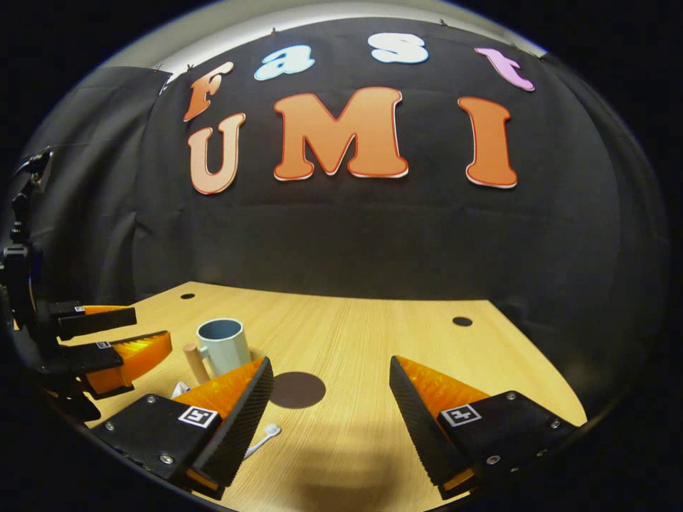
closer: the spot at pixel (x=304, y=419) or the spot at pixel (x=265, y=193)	the spot at pixel (x=304, y=419)
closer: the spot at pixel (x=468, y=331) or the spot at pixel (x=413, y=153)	the spot at pixel (x=468, y=331)
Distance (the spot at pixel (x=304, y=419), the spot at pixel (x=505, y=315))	62.4 cm
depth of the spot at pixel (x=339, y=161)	56.1 cm
